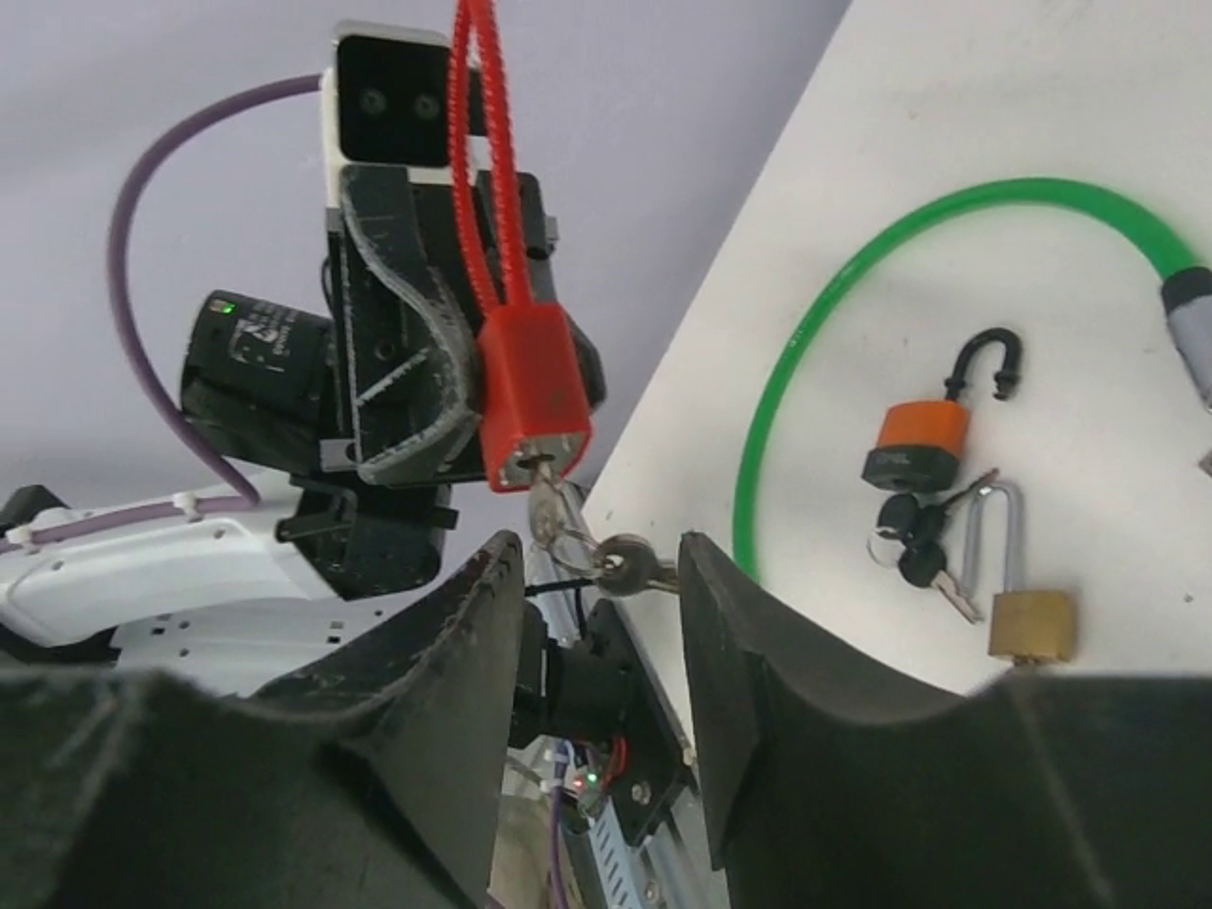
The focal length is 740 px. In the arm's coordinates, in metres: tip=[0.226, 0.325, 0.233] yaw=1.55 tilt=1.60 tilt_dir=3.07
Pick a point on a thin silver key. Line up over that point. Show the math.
Thin silver key: pixel (629, 567)
Where the gripper would land: (609, 549)
Offset right in the picture ≈ -0.002 m
Offset up in the picture ≈ 0.000 m
Picture right, in the arm's axes = (cos(yaw), sin(yaw)) = (cos(1.55), sin(1.55)) = (0.021, 1.000)
Picture up, in the arm's axes = (-sin(yaw), cos(yaw)) = (-1.000, 0.021)
Move = offset right × picture right + offset up × picture up = -0.002 × (0.021, 1.000) + 0.000 × (-1.000, 0.021) = (0.000, -0.002) m
New position = tip + move = (0.226, 0.325) + (0.000, -0.002) = (0.226, 0.323) m
Distance to move = √(0.000² + (-0.002)²) = 0.002 m
Lined up before the move (within 0.02 m)? 0.002 < 0.02, so yes
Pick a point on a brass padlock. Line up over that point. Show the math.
Brass padlock: pixel (1033, 625)
Where the gripper would land: (609, 549)
Offset right in the picture ≈ -0.025 m (as if seen from straight overhead; perspective puts the point's pixel right of the landing spot)
Offset up in the picture ≈ 0.056 m (as if seen from straight overhead; perspective puts the point's pixel below the landing spot)
Picture right, in the arm's axes = (cos(yaw), sin(yaw)) = (cos(1.55), sin(1.55)) = (0.021, 1.000)
Picture up, in the arm's axes = (-sin(yaw), cos(yaw)) = (-1.000, 0.021)
Move = offset right × picture right + offset up × picture up = -0.025 × (0.021, 1.000) + 0.056 × (-1.000, 0.021) = (-0.057, -0.024) m
New position = tip + move = (0.226, 0.325) + (-0.057, -0.024) = (0.169, 0.301) m
Distance to move = √((-0.057)² + (-0.024)²) = 0.062 m
Lined up before the move (within 0.02 m)? 0.062 ≥ 0.02, so no
